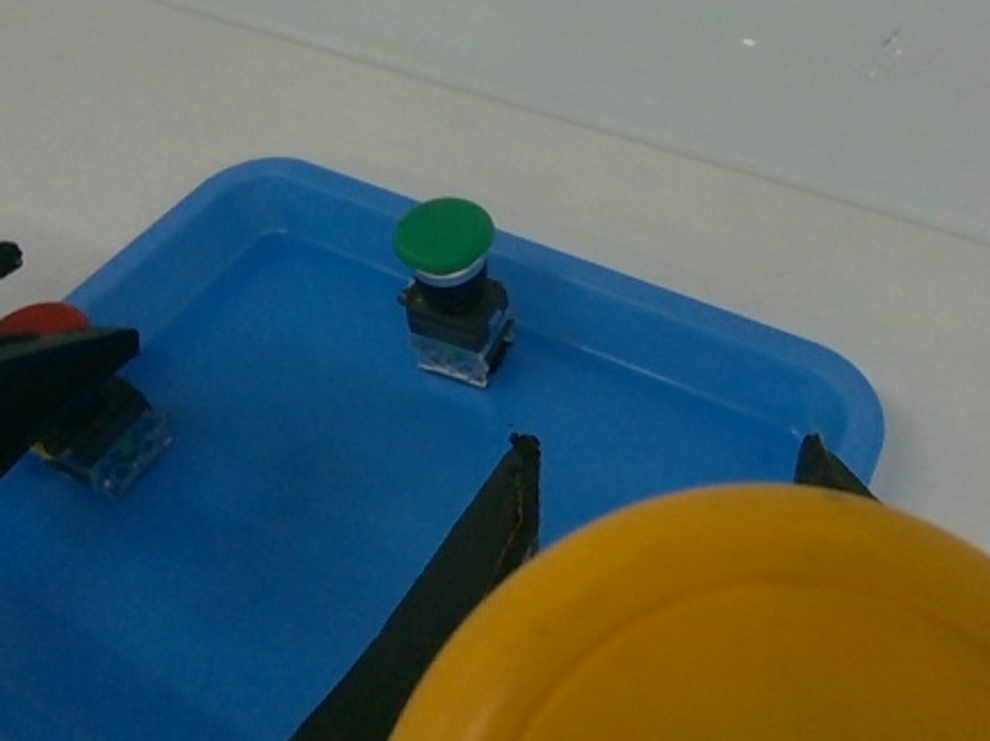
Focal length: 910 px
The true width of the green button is 3.6 cm.
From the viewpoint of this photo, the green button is 33.9 cm away.
